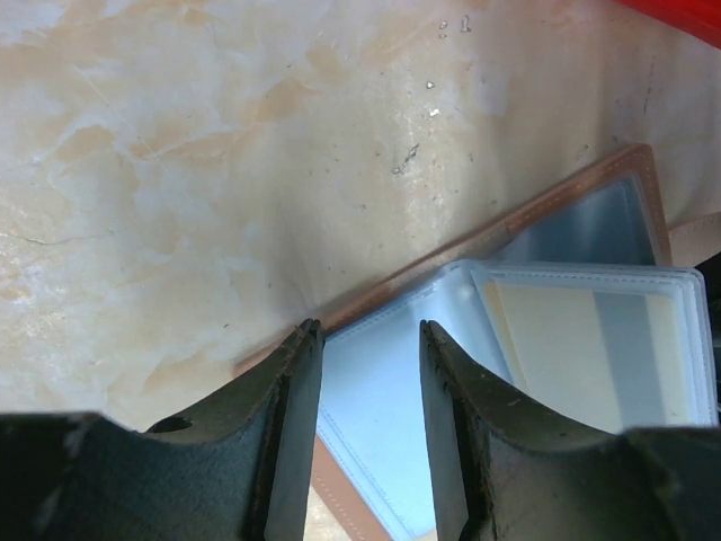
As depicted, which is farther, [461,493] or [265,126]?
[265,126]

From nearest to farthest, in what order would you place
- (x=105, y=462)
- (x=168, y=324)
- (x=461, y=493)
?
(x=105, y=462) → (x=461, y=493) → (x=168, y=324)

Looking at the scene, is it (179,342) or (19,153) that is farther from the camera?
(179,342)

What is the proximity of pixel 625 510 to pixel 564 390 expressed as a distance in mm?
125

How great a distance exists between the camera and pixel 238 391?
0.092 metres

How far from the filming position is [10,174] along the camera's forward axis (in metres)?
0.121

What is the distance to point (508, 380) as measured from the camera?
172 millimetres

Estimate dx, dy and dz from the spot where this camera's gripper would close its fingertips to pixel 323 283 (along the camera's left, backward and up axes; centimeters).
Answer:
(1.4, -0.4, 1.5)

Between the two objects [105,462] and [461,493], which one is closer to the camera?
[105,462]

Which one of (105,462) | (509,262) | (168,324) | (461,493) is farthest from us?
(509,262)

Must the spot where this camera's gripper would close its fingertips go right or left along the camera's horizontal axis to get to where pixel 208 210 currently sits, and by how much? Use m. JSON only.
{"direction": "left", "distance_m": 0.045}

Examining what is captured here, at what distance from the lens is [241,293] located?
0.147 m

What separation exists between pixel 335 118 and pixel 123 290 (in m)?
0.077

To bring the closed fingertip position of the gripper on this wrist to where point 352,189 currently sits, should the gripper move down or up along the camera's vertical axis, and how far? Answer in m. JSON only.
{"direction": "up", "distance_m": 0.043}

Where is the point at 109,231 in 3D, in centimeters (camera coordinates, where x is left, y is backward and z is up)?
(6.8, -13.2, 1.0)

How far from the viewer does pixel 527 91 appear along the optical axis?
0.484ft

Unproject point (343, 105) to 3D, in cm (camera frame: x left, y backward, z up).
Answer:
(0.5, -13.5, 4.6)

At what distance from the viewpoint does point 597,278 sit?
12.6 centimetres

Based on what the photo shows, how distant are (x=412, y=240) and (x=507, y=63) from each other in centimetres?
6.0

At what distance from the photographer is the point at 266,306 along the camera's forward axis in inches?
5.94

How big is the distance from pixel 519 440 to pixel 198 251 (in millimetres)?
106

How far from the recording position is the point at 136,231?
134 mm

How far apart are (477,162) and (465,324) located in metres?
0.056

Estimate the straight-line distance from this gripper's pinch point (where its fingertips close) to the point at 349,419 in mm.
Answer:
43

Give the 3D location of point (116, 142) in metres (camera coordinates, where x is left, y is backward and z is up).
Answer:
(0.062, -0.125, 0.033)

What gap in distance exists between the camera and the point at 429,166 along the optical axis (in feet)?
0.486

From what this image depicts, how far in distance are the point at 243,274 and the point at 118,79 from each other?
6.0 centimetres
